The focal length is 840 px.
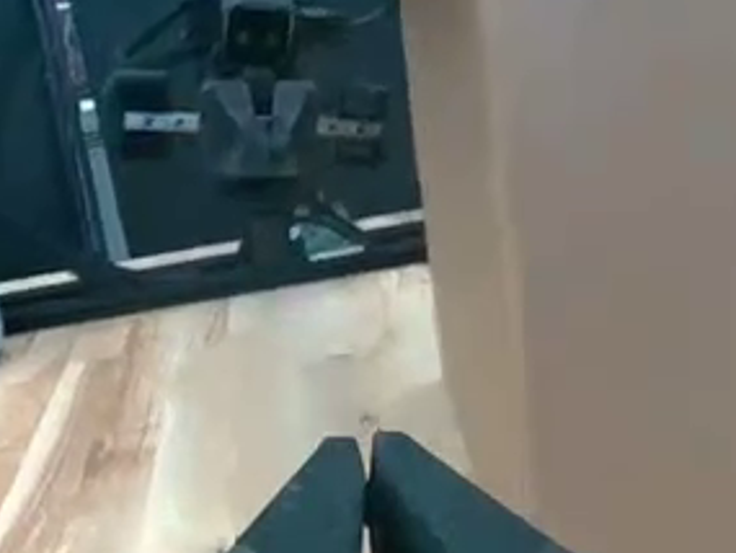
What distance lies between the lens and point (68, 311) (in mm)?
739

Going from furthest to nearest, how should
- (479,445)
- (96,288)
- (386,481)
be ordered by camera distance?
(96,288)
(479,445)
(386,481)

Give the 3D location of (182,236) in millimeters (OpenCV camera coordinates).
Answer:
(-202, -43, 894)

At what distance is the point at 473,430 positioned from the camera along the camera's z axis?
402 millimetres

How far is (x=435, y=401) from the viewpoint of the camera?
51.4 cm

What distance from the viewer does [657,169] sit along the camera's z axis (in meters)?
0.24

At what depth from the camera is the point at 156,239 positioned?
886 millimetres

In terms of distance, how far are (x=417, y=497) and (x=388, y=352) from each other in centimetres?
51.2

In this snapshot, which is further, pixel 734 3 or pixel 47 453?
pixel 47 453

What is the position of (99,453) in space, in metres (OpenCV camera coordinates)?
(-0.167, 0.109, 0.500)

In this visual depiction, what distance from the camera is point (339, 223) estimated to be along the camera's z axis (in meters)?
0.78

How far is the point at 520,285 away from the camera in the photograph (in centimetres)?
25.6

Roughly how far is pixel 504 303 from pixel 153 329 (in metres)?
0.48

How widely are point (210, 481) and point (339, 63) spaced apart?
296 millimetres

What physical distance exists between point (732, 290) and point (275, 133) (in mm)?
317

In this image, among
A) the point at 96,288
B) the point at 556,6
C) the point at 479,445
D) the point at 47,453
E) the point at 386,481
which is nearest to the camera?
the point at 386,481

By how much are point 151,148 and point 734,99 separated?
0.38 metres

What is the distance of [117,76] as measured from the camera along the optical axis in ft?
1.71

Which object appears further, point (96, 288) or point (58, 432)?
point (96, 288)

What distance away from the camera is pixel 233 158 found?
1.701 feet

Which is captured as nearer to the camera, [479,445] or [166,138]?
[479,445]

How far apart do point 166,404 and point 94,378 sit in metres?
0.09

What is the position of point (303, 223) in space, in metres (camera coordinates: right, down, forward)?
(-0.061, -0.048, 0.769)
